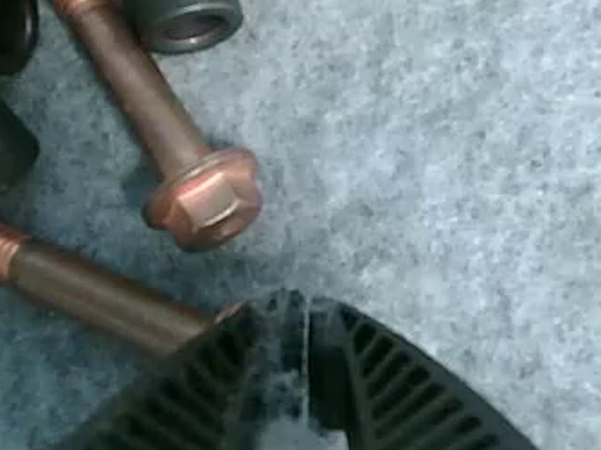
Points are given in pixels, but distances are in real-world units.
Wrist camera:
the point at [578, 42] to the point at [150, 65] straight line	73 mm
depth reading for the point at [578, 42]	134 mm
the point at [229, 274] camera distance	142 mm
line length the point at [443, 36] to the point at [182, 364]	72 mm
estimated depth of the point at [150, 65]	138 mm
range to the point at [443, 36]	138 mm
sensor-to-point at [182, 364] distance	106 mm
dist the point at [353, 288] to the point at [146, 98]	47 mm
